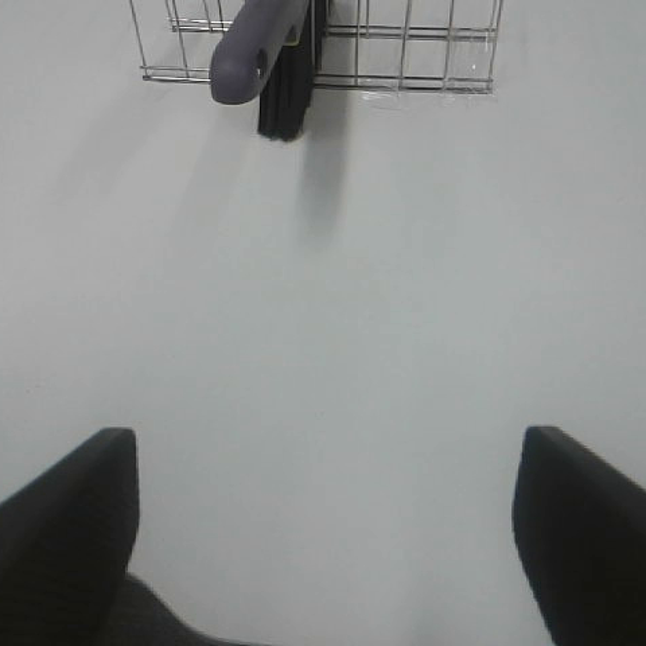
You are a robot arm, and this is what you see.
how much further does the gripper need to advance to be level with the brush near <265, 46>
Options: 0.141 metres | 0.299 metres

0.299 metres

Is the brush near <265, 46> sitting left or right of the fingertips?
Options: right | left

left

